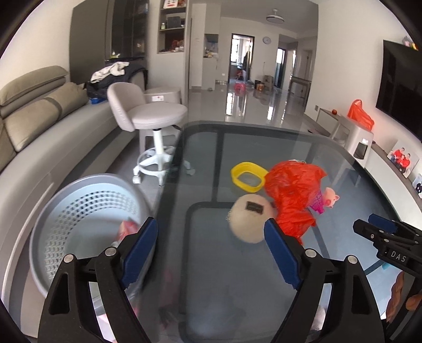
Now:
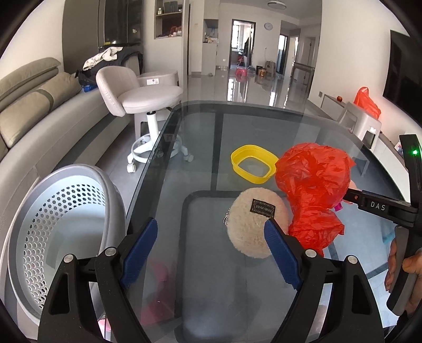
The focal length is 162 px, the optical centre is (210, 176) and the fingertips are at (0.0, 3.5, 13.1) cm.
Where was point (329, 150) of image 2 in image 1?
[302, 166]
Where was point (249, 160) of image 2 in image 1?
[246, 174]
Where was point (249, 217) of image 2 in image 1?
[245, 215]
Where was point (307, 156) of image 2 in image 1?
[286, 171]
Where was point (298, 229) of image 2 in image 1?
[280, 222]
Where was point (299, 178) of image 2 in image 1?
[281, 186]
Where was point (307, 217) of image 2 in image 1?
[287, 213]
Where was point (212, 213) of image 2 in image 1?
[213, 221]
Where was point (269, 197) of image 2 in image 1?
[260, 200]
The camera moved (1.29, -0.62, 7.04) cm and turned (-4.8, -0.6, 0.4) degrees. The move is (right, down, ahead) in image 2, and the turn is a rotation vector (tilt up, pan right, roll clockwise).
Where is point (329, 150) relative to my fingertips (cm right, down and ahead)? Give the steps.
Match in image 1: (302, 166)
Lens distortion: too large to triangulate
Estimated depth: about 13.6 cm
Right of the camera: about 12.5 cm
Down from the camera: about -2.8 cm
From the fingertips = (right, down, depth) - fingertips = (12.5, -2.8, 13.6) - (0.0, 3.5, 13.1) = (12.5, -6.3, 0.5) cm
Between the fingers? no
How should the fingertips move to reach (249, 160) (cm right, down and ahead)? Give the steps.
Match in image 1: (246, 174)
Lens distortion: small
With the camera's turn undone = (246, 174) rotated by (4.8, 0.6, -0.4) degrees = (248, 160)
Parallax in x = 248 - 249 = -1 px, too small to triangulate
Estimated depth: about 26.4 cm
Right of the camera: about 6.5 cm
Down from the camera: about -2.8 cm
From the fingertips = (right, down, depth) - fingertips = (6.5, -2.8, 26.4) - (0.0, 3.5, 13.1) = (6.5, -6.3, 13.3) cm
Between the fingers? no
